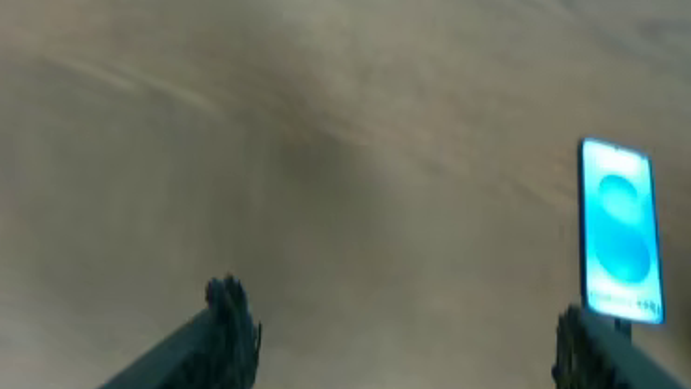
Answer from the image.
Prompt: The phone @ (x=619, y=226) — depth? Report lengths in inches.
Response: 20.7 in

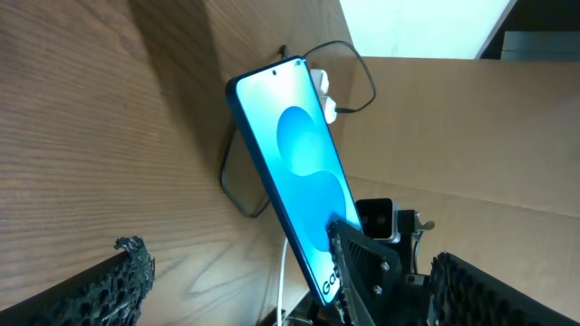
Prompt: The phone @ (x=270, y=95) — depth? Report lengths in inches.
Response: 7.0 in

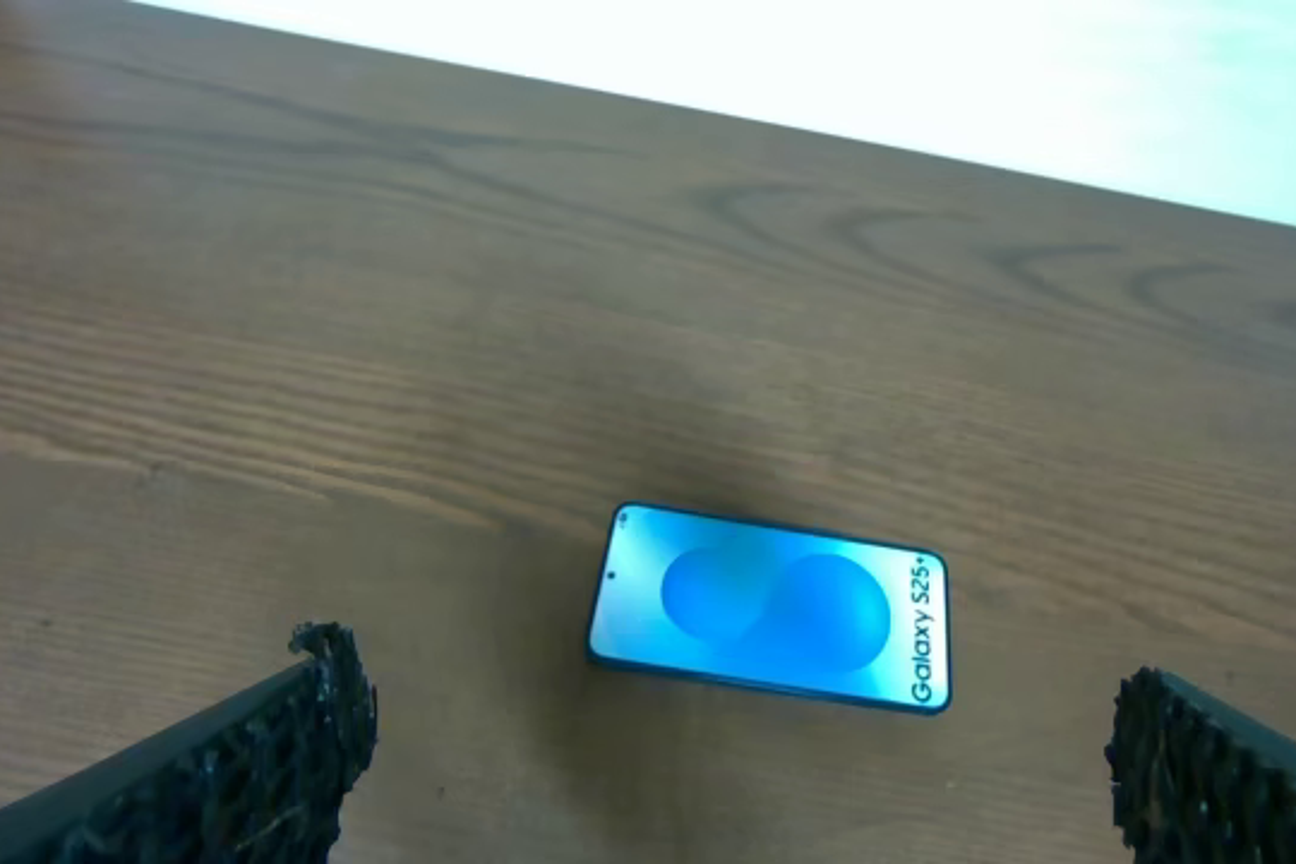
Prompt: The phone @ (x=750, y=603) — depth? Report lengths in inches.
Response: 13.5 in

